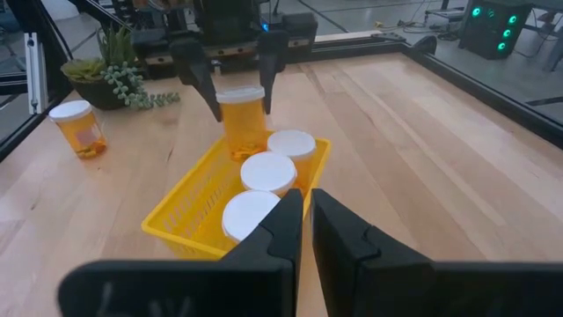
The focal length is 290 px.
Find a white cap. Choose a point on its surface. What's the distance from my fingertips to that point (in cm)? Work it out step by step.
Where the fingertips would meet: at (310, 208), depth ≈ 10.9 cm
White cap: at (251, 205), depth ≈ 21.1 cm
Ahead = object depth - fingertip depth = 21.1 - 10.9 = 10.2 cm
Right of the fingertips ≈ -3.4 cm
Down from the fingertips ≈ 1.5 cm
Distance = sqrt(ahead^2 + right^2 + down^2) = sqrt(10.2^2 + (-3.4)^2 + 1.5^2) = 10.9 cm
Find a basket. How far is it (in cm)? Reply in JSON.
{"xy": [182, 221], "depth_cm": 24.5}
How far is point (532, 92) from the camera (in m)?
2.394
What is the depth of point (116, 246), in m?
0.266
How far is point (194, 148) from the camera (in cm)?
38.6
